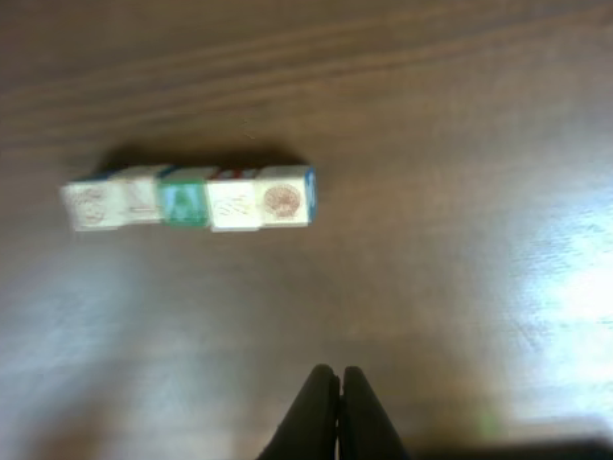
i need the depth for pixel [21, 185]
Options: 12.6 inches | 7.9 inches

12.6 inches

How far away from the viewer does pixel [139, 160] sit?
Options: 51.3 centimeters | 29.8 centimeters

29.8 centimeters

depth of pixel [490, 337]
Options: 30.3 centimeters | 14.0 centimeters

30.3 centimeters

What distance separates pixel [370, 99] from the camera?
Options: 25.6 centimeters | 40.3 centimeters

25.6 centimeters

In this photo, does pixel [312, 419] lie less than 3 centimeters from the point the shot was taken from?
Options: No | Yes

No

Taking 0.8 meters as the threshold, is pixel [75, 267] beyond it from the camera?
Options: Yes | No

No

